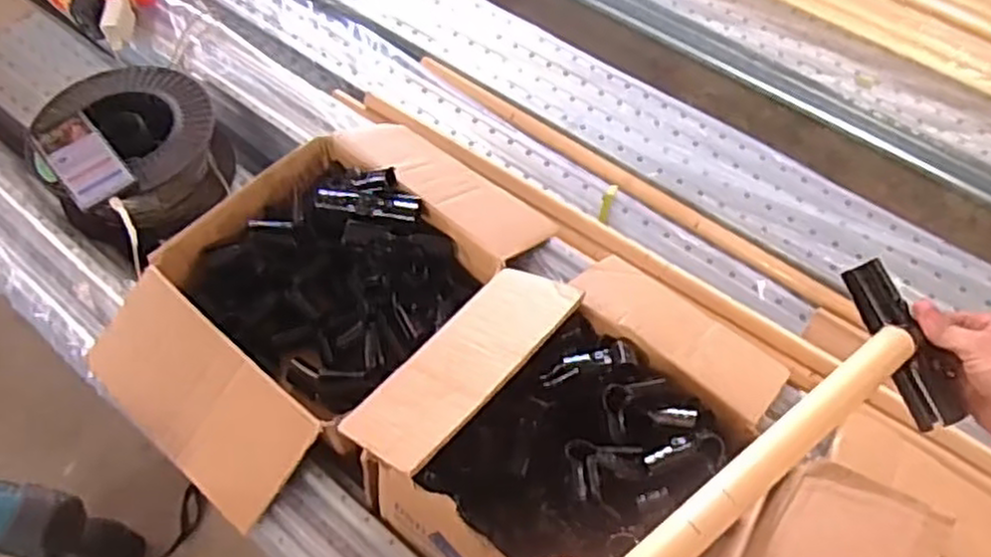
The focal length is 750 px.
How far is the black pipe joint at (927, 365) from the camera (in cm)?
56.1
